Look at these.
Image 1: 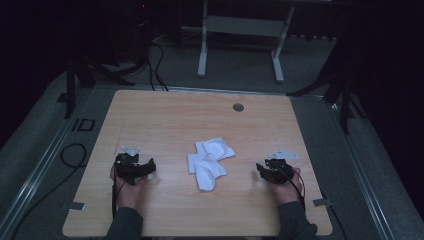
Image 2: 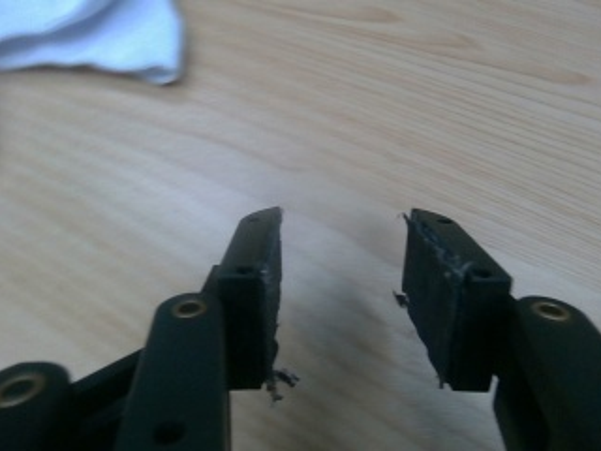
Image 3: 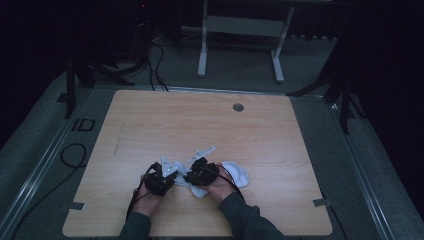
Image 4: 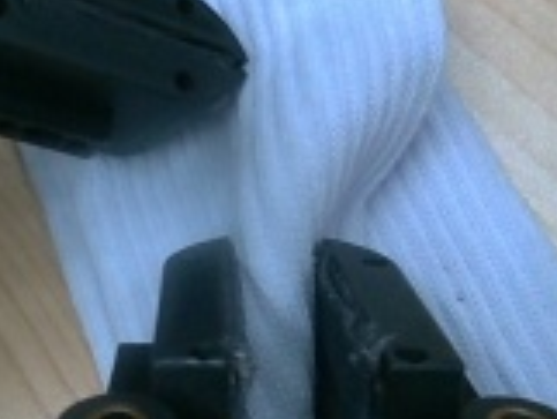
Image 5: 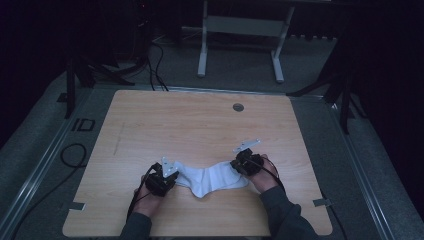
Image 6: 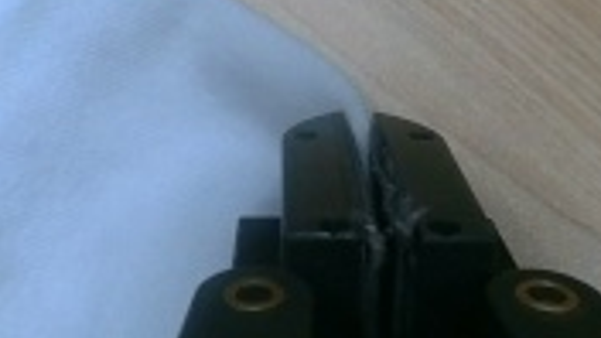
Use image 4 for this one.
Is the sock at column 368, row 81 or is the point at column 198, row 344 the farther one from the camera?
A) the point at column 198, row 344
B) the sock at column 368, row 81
B)
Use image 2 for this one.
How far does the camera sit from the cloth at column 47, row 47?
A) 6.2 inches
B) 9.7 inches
A)
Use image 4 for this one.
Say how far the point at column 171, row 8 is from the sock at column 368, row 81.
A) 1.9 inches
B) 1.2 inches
B)
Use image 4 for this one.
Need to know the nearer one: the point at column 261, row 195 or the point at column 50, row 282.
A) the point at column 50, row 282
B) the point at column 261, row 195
B)
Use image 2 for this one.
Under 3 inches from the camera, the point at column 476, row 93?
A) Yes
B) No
B)
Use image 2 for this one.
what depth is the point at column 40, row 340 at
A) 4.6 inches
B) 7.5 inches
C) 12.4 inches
A)
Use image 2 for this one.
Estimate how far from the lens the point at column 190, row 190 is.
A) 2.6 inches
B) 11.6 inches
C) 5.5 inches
C)
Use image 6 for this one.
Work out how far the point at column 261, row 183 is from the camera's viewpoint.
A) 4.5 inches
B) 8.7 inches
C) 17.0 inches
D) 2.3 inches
A)
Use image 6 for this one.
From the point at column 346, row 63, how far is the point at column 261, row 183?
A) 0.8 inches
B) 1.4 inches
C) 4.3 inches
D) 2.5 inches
B)
